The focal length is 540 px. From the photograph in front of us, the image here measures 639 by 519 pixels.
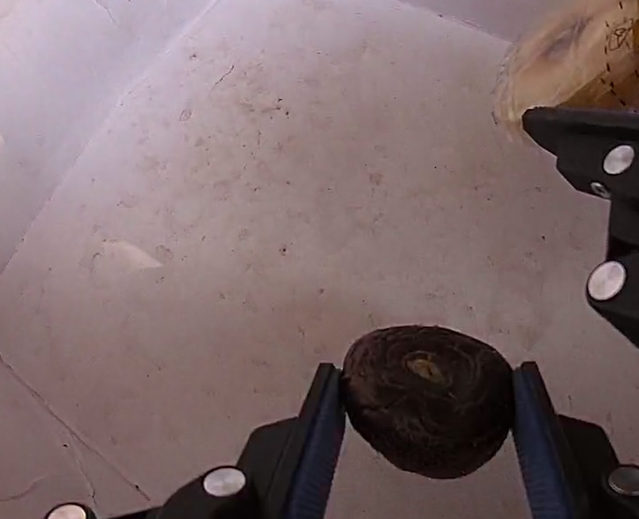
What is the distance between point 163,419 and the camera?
0.18 m

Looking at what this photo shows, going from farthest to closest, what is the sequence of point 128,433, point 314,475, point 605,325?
point 128,433 → point 605,325 → point 314,475

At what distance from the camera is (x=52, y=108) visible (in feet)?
0.72

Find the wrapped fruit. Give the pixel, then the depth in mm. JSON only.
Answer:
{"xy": [597, 48], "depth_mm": 120}

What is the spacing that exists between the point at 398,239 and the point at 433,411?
90 mm

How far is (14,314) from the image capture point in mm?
214

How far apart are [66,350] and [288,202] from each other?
10.8 centimetres

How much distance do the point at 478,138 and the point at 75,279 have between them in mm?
174

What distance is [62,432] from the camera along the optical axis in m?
0.18

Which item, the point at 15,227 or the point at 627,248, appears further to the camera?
the point at 15,227

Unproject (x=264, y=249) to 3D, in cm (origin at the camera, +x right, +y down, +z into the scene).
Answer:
(-2.0, -0.4, 19.9)

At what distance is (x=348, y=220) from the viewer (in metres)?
0.20

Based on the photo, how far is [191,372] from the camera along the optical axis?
0.609 feet

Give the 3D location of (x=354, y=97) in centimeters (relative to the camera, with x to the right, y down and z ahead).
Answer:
(1.3, -6.8, 22.0)

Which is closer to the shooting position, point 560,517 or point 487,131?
point 560,517

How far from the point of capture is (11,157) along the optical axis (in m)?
0.21

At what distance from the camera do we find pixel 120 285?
207mm

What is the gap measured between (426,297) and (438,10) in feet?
0.47

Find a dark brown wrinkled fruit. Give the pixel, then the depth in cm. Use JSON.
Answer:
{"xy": [427, 412], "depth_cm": 10.7}
